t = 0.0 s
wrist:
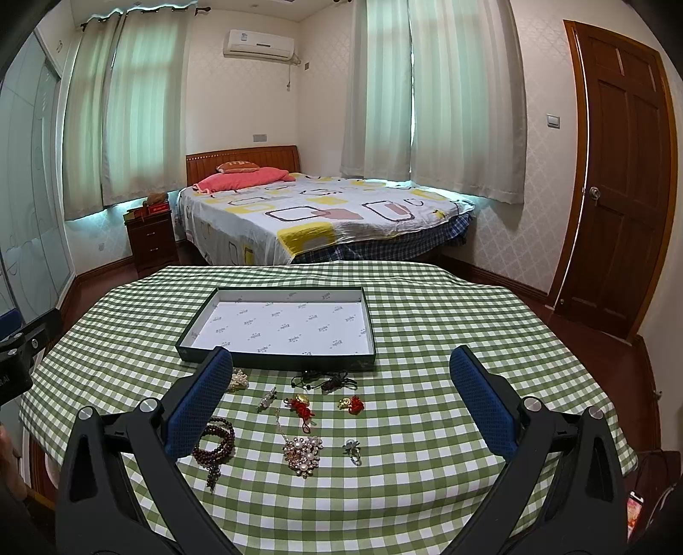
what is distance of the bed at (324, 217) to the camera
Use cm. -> About 100.1 cm from the camera.
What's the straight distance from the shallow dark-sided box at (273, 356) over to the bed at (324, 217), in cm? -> approx 71.7 cm
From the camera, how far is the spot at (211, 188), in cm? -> 205.0 cm, roughly.
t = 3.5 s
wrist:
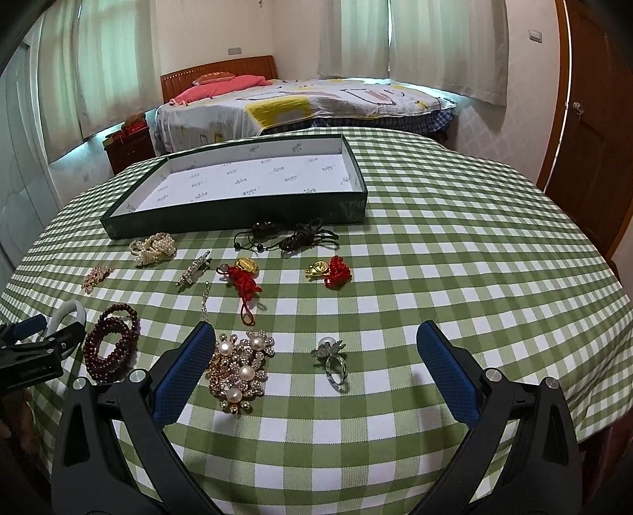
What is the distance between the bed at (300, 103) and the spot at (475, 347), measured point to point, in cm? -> roughly 77.4 cm
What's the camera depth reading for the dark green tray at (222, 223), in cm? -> Its depth is about 23.9 cm.
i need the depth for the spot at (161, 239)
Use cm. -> 22.2 cm or so.
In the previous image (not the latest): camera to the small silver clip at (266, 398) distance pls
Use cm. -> I'd say 32.7 cm.
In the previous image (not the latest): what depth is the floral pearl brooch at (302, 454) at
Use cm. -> Estimated at 25.4 cm.
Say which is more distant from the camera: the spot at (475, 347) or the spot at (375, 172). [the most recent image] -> The spot at (375, 172), by depth.
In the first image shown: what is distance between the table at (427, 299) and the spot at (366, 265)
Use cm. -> About 25.0 cm.
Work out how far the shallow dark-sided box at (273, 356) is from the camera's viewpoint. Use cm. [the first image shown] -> Close to 37.3 cm.
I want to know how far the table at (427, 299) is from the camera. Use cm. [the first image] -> About 59.0 cm.
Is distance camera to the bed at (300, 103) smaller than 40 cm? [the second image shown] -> no
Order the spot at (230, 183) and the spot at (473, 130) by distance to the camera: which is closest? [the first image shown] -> Looks like the spot at (473, 130).
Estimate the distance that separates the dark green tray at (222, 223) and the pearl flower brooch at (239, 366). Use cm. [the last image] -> Straight line: 15.6 cm.
